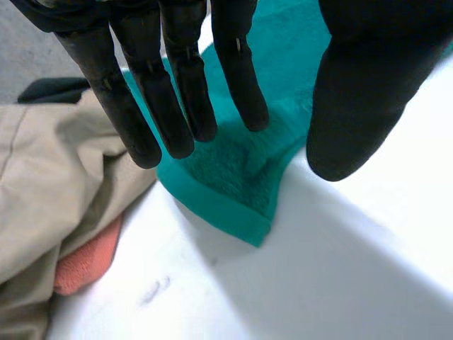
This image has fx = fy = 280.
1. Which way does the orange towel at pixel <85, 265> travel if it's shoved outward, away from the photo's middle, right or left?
left
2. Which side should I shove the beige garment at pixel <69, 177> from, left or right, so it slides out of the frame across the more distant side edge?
left
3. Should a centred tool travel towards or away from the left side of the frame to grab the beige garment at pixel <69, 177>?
towards
